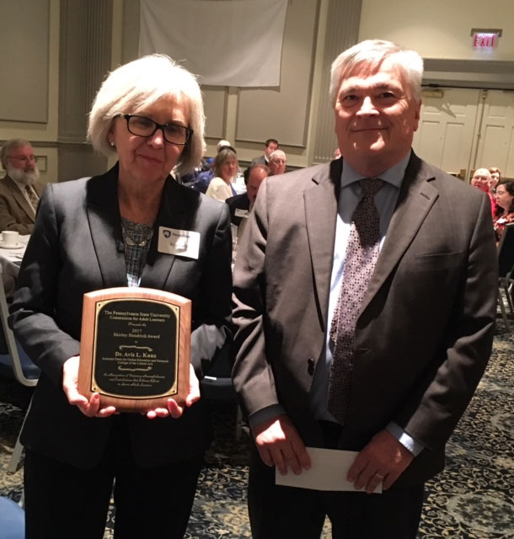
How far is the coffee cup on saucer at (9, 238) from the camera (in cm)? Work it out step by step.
Endpoints: (1, 239), (19, 239)
True span ≈ 11.3 cm
Span in the image = 19 - 1 = 18 px
Focal length ≈ 570 px
Distance = focal length · true span / span in the image = 570 · 11.3 / 18 = 357.8 cm
